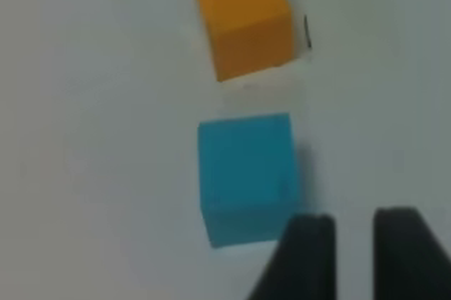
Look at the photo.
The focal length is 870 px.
The z-distance from the camera to the blue cube is 14 in.
